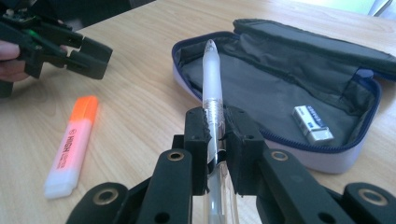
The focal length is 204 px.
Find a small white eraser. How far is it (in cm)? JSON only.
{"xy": [313, 123], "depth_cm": 18.9}
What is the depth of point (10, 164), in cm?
20.4
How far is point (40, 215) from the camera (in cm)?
16.8
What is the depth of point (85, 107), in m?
0.232
